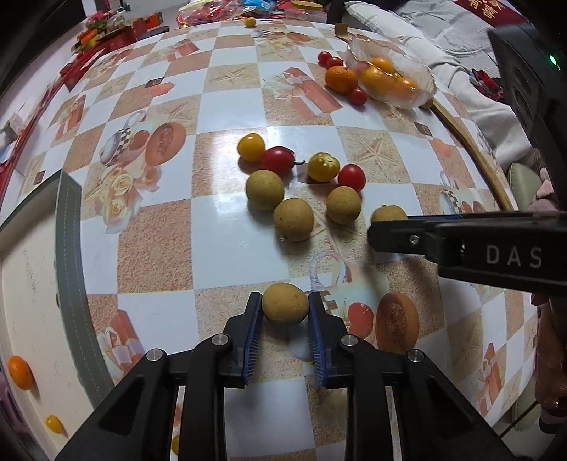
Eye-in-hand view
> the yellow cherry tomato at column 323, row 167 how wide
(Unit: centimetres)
Around 2.2 centimeters across.
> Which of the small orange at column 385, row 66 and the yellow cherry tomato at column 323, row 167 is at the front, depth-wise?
The yellow cherry tomato is nearer.
